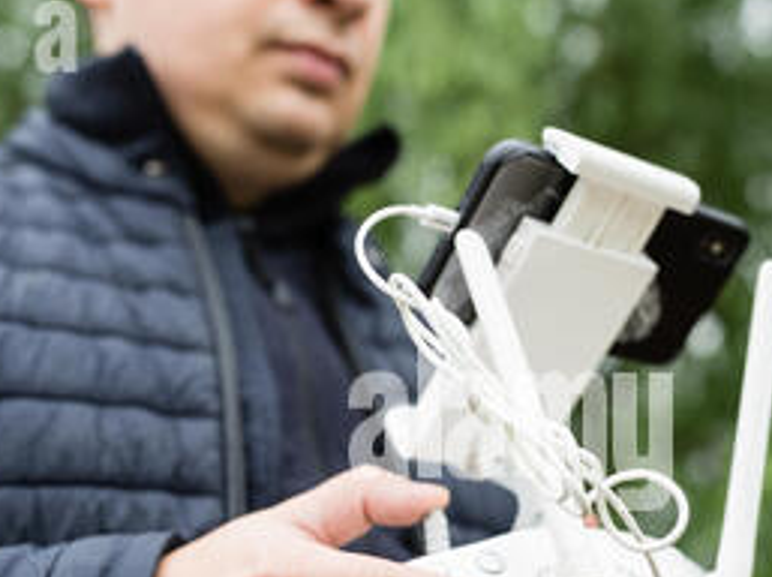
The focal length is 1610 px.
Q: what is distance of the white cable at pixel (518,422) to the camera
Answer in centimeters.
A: Close to 60.5 cm.
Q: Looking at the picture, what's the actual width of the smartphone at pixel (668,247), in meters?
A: About 0.078 m, judging by the image.
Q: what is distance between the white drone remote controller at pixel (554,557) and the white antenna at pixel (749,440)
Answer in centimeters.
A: Estimated: 10.9 cm.
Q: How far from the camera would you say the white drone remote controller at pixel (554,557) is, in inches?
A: It's about 24.2 in away.
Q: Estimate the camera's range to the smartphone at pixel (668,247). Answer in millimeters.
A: Estimated at 708 mm.
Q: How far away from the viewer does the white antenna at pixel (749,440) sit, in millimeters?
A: 670 mm from the camera.
